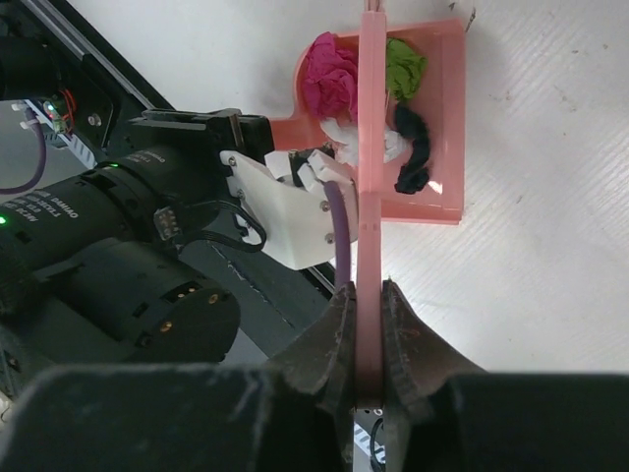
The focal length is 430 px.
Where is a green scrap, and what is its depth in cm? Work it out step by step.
Pixel: (406, 64)
Edge pixels: (406, 44), (406, 99)
Size in pixels = 99 − 44 = 55 px
Physical size ≈ 3.7 cm
Distance from the camera = focal length × physical size ÷ size in pixels = 430 × 3.7 ÷ 55 = 28.9 cm
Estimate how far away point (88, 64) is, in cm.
45.2
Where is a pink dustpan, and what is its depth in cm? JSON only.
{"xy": [435, 38], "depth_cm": 29.4}
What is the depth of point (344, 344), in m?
0.09
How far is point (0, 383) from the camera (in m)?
0.17
